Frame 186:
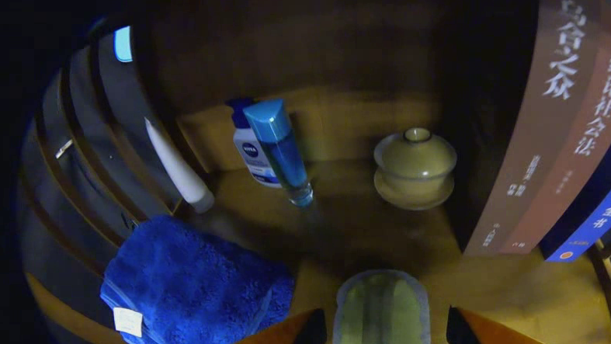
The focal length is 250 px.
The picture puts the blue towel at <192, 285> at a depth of 0.17 m.
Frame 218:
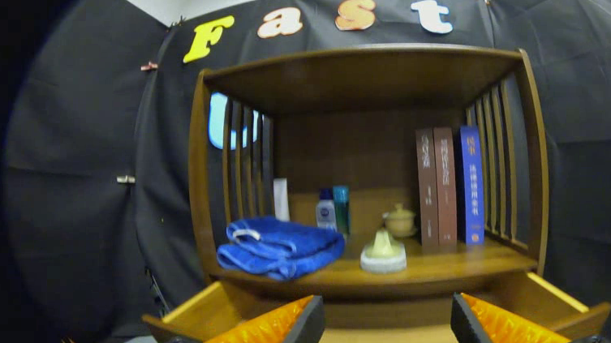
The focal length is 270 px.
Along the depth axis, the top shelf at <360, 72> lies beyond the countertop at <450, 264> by 0.09 m.
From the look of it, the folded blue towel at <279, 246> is 0.41 m from the camera.
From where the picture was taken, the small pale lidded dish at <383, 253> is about 0.37 m away.
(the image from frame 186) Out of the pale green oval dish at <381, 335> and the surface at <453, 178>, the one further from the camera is the surface at <453, 178>.
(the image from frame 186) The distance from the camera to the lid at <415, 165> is 0.21 m.
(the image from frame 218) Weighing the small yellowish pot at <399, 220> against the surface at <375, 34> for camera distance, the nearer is the small yellowish pot at <399, 220>.
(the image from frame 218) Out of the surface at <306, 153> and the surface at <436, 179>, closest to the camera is the surface at <436, 179>.
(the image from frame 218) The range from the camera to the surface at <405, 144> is 0.64 m.
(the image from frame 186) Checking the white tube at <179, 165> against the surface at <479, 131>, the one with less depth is the surface at <479, 131>.
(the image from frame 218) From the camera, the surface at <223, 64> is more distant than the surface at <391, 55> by 0.85 m.
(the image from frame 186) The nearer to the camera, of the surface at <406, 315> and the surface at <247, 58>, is the surface at <406, 315>.
